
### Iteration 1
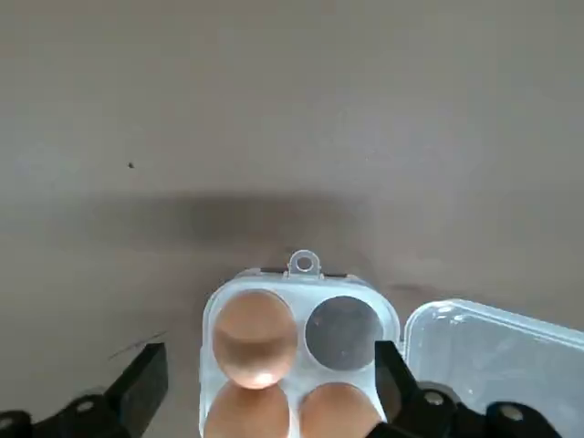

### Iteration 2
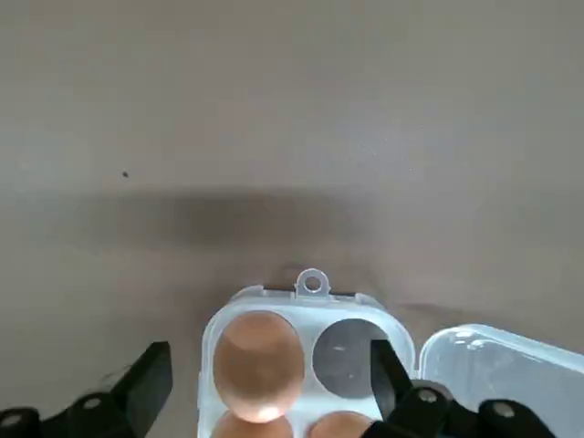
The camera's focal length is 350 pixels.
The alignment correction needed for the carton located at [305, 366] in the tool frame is 0.015 m right and 0.020 m down.
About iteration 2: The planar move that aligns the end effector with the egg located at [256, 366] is 0.007 m left and 0.009 m down.
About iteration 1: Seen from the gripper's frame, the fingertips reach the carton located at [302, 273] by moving 0.013 m right, 0.023 m up and 0.035 m forward.
